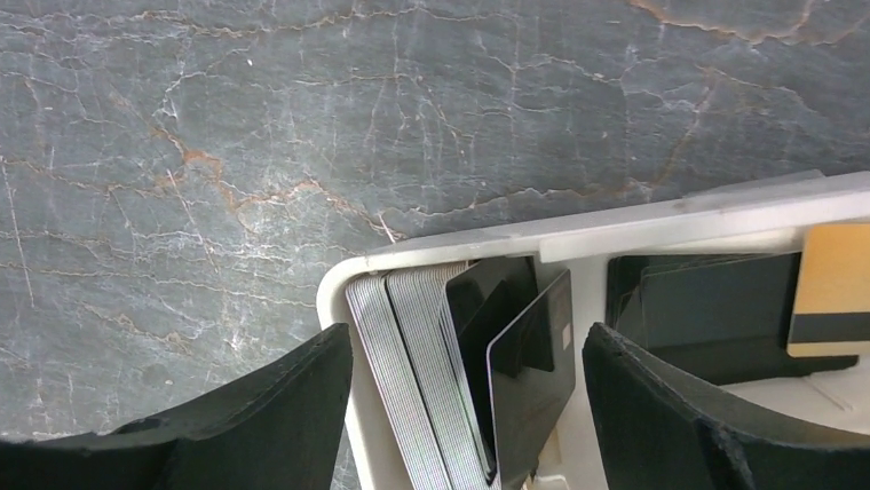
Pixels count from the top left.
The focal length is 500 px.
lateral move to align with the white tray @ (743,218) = Right: 7.8 centimetres.
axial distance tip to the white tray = 1.9 centimetres.
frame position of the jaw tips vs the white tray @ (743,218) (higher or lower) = Lower.
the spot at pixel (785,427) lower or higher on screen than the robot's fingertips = Lower.
